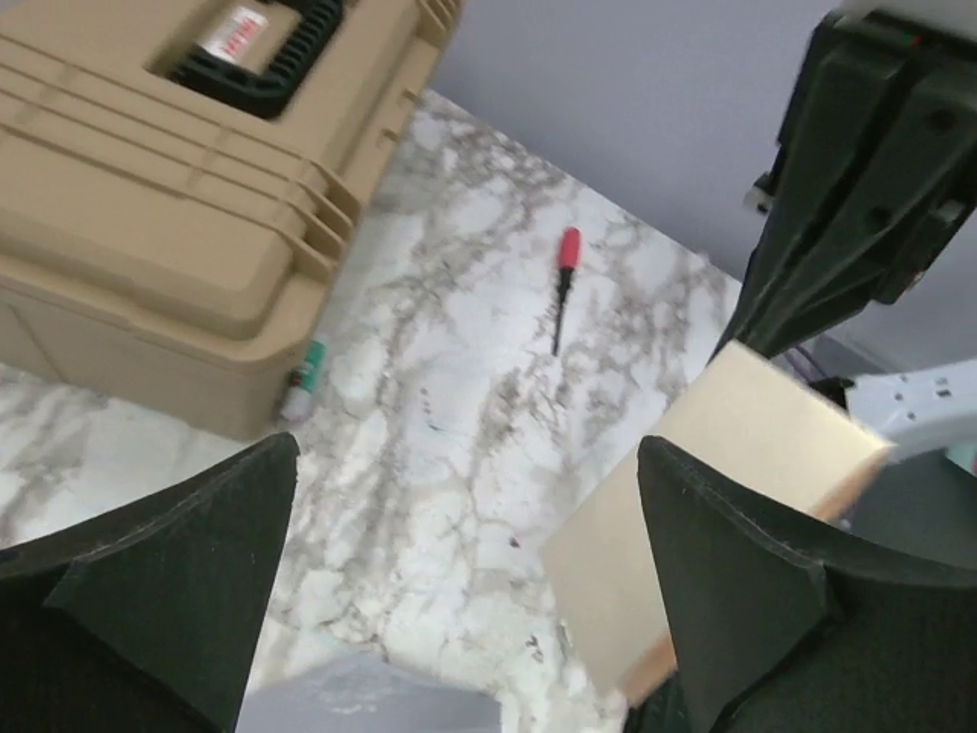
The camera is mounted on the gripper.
> Please estimate how far the green-and-white glue stick lies ahead of the gripper tips along its pointing axis.
The axial distance from the jaws to the green-and-white glue stick is 216 millimeters.
> Is the green-and-white glue stick sitting left or right of the fingertips?
To line up with the green-and-white glue stick, the gripper must shift left.
